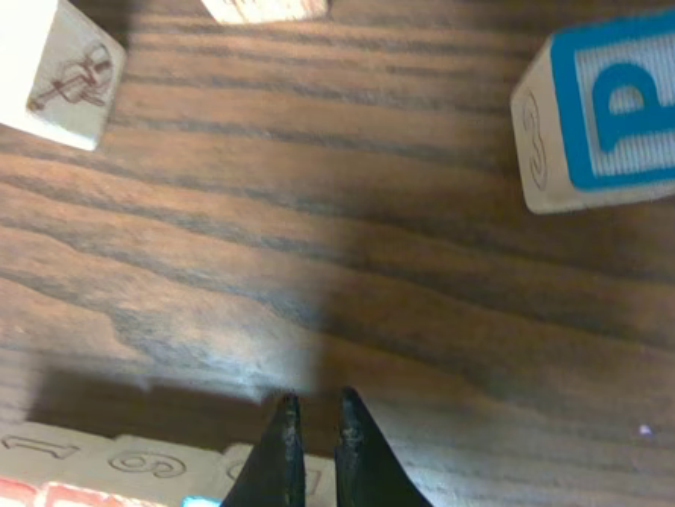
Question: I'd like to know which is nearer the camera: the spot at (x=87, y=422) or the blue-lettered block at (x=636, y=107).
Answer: The blue-lettered block at (x=636, y=107).

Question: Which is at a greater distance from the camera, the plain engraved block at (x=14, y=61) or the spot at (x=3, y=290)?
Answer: The spot at (x=3, y=290).

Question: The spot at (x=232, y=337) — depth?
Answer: 123 mm.

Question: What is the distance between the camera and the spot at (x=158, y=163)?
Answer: 127 mm.

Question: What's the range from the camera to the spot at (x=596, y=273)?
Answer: 115 mm.

